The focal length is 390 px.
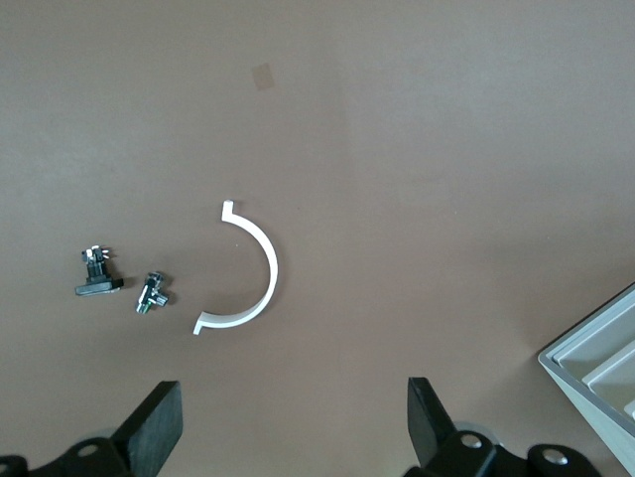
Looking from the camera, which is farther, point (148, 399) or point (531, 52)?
point (531, 52)

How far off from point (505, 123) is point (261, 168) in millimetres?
334

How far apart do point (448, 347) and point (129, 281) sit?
48.0 cm

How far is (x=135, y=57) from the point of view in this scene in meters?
0.488

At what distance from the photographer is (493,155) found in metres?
0.521

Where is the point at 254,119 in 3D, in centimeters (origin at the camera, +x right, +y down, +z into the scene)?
(-8.7, -16.2, 50.7)

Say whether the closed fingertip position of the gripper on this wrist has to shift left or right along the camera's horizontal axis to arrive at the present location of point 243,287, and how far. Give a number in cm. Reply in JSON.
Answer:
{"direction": "left", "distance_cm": 10.0}

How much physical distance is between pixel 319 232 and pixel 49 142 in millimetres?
381

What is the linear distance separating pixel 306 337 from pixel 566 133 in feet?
1.509

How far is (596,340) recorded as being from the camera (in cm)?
55.3

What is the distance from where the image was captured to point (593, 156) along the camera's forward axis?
0.523m

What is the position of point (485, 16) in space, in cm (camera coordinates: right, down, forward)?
(21.0, -28.8, 48.5)

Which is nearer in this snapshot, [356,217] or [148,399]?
[148,399]

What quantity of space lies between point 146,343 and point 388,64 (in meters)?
0.520

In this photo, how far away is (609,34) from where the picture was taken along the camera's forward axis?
0.491 meters

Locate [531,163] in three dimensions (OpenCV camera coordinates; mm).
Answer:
(289, -109, 524)

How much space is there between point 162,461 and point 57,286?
52.8 centimetres

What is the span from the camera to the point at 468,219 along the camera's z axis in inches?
21.23

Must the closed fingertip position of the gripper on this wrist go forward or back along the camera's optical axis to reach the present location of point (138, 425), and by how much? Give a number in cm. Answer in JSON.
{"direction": "back", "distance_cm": 4.7}

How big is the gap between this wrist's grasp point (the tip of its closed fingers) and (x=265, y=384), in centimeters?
45.5

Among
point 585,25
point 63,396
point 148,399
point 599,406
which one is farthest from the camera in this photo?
point 63,396

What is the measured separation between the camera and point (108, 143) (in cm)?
50.9

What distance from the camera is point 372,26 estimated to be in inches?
19.11

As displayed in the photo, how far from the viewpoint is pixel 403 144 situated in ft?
1.695

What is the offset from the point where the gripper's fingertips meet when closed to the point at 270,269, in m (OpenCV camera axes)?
(-0.061, -0.024, 0.384)

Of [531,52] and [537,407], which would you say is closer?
[531,52]

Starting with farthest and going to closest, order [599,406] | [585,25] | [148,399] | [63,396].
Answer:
[63,396]
[585,25]
[599,406]
[148,399]
